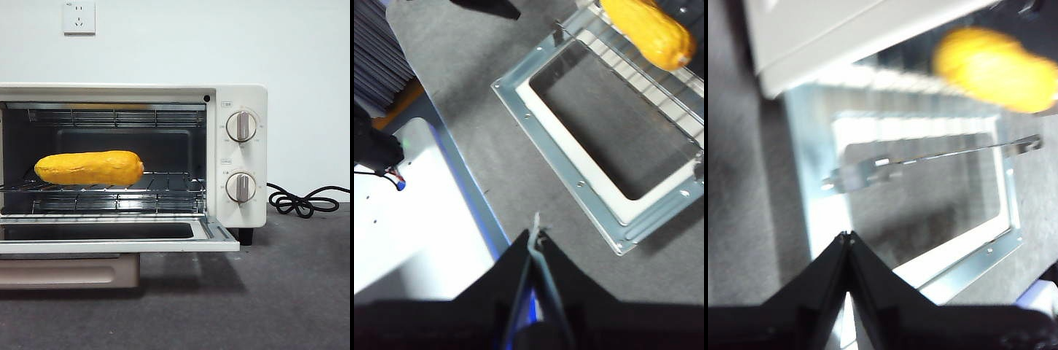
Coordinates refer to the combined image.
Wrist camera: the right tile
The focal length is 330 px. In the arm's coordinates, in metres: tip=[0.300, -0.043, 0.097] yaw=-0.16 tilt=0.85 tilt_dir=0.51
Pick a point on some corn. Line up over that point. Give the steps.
Corn: at (996, 69)
Spot straight below the gripper: (743, 242)
Error right in the picture ≈ 0.150 m
Error up in the picture ≈ 0.120 m
Picture right, in the arm's axes = (cos(yaw), sin(yaw)) = (cos(-0.16), sin(-0.16)) = (0.987, -0.159)
Picture up, in the arm's axes = (-sin(yaw), cos(yaw)) = (0.159, 0.987)
Move = error right * picture right + error up * picture up = 0.150 * (0.987, -0.159) + 0.120 * (0.159, 0.987) = (0.167, 0.095) m
Target = tip + move = (0.300, -0.043) + (0.167, 0.095) = (0.467, 0.052) m
Distance to move = sqrt(0.167^2 + 0.095^2) = 0.192 m
Lined up already (within 0.02 m)? 0.192 >= 0.02, so no
